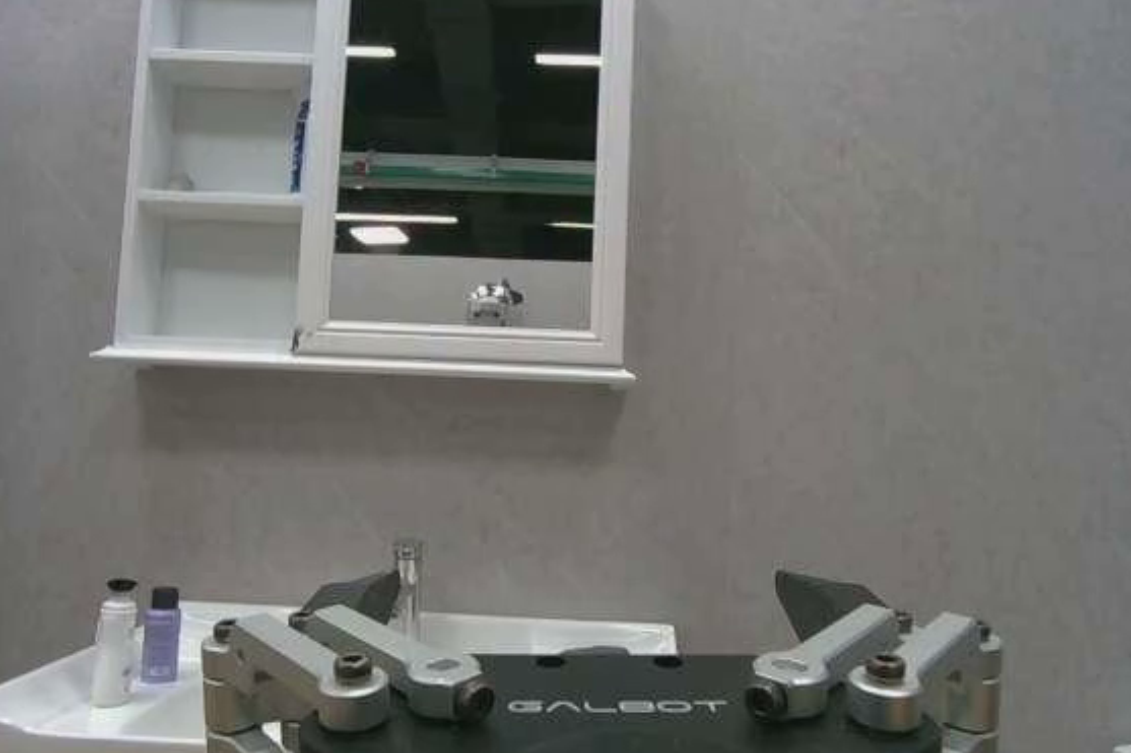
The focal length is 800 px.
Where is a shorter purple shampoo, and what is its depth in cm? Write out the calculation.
Position in the image: (163, 632)
Endpoints: (159, 683), (163, 588)
Span in pixels = √((163 - 159)² + (683 - 588)²) = 95 px
Actual span ≈ 12.0 cm
Depth = focal length · actual span / span in pixels = 800 · 12.0 / 95 = 101.1 cm
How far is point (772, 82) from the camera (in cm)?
122.5
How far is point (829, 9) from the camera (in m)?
1.227
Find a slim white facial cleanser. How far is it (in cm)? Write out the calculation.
Position in the image: (112, 642)
Endpoints: (110, 704), (119, 578)
Span in pixels = √((119 - 110)² + (704 - 578)²) = 126 px
Actual span ≈ 15.0 cm
Depth = focal length · actual span / span in pixels = 800 · 15.0 / 126 = 95.2 cm
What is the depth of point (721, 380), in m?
1.206
